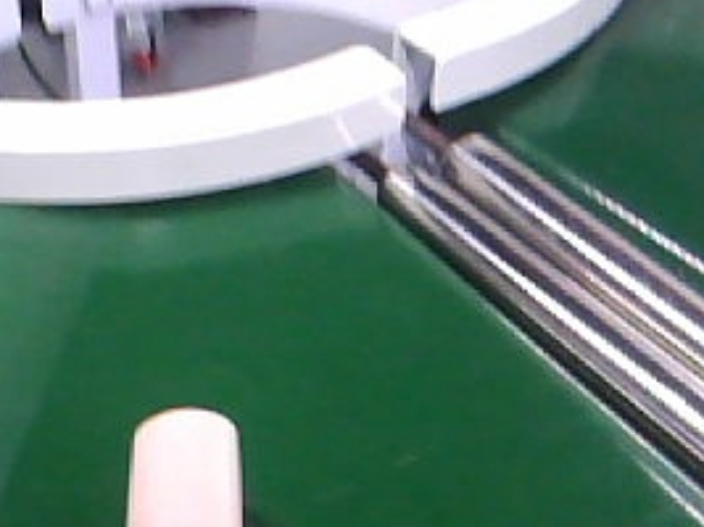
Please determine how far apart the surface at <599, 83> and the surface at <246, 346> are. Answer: 11.5in
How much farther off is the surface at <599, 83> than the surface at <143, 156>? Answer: 5.1in
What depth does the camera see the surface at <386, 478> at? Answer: 20.2in
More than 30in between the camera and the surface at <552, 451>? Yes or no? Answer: no
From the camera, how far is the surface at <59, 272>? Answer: 23.5in
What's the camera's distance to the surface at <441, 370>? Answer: 22.2in
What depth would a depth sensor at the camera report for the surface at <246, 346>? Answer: 22.3in
